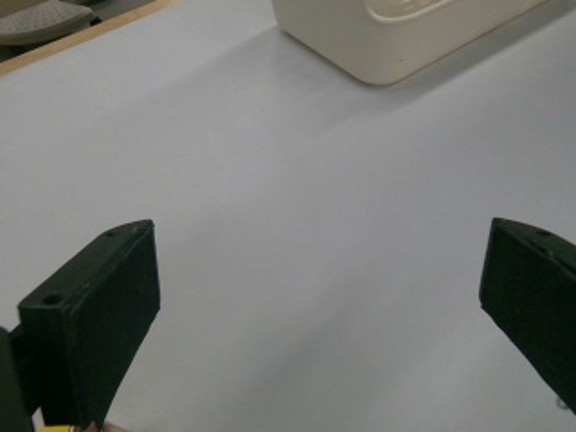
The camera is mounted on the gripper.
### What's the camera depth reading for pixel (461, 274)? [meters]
0.175 m

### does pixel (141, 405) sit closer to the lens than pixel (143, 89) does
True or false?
true

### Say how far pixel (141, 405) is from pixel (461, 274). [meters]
0.145 m

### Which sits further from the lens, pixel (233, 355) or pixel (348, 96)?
pixel (348, 96)

